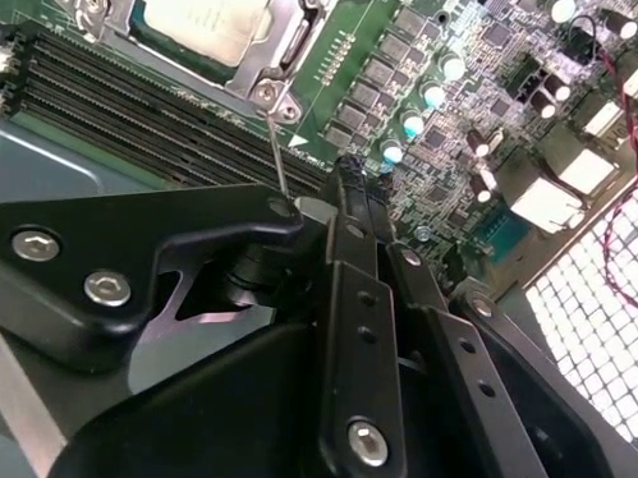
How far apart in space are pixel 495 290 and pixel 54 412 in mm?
196

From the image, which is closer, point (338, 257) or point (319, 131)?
point (338, 257)

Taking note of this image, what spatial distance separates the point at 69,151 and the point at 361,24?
13.4cm

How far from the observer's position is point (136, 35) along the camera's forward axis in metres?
0.186

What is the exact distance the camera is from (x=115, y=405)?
0.063 m

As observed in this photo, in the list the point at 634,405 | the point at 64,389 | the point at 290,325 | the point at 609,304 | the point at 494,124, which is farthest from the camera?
the point at 494,124

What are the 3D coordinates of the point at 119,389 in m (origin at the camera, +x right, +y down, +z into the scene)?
(-0.028, 0.021, 0.071)

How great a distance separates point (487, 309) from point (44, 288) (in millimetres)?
92

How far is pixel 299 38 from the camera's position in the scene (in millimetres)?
185

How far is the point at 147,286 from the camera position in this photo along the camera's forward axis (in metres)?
0.075

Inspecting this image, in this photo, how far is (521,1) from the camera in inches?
7.08

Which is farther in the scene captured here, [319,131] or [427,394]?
[319,131]

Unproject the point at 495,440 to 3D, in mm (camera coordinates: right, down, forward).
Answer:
(25, 28, 72)

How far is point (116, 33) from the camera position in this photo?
0.186 meters

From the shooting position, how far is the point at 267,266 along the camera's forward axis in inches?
4.27

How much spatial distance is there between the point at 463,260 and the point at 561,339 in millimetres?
59

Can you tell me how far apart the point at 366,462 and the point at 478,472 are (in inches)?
0.73

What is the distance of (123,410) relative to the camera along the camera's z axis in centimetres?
6.1

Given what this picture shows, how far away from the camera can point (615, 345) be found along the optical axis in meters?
0.162

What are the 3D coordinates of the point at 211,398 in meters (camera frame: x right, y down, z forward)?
(-0.014, 0.021, 0.067)

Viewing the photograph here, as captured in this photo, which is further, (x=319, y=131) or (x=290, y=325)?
(x=319, y=131)

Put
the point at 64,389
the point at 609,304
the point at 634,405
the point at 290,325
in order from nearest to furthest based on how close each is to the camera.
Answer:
the point at 64,389
the point at 290,325
the point at 634,405
the point at 609,304

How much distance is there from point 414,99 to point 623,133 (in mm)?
80
